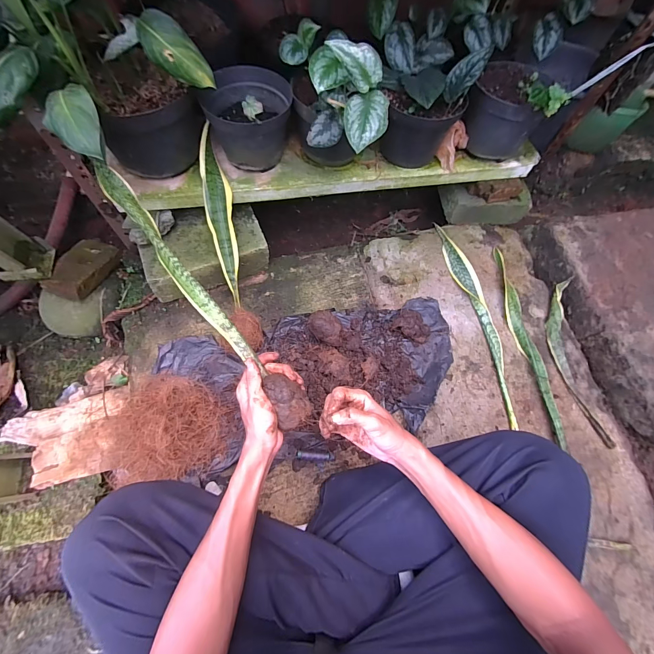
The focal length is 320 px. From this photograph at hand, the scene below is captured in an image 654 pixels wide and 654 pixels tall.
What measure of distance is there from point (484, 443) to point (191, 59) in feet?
2.286

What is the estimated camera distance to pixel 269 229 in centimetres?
92.2

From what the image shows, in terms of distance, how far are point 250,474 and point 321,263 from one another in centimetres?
52.4

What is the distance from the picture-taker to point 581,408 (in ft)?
2.258

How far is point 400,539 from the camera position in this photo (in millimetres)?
437

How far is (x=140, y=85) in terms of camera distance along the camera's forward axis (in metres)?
0.580

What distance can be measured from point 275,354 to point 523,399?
567 millimetres

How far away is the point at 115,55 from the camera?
1.612 feet

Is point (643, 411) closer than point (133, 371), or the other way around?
point (133, 371)

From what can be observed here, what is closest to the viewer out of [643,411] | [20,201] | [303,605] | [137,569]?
[137,569]

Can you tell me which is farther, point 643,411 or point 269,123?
point 643,411

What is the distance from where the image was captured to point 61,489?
569 millimetres

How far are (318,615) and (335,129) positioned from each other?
75.7 cm

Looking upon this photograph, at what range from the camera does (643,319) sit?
0.802m

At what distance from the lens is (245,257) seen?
706mm

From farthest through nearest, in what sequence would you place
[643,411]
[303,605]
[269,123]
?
[643,411]
[269,123]
[303,605]

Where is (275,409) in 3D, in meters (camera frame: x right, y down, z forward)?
(-0.065, 0.105, 0.403)

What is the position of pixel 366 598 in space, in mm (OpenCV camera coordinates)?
(55, 375, 438)

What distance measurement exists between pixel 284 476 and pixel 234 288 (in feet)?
1.245

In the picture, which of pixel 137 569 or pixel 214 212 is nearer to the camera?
pixel 137 569

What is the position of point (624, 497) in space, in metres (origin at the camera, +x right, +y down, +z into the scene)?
(0.586, 0.335, 0.624)

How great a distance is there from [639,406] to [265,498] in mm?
861

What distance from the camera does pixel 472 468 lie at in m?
0.421
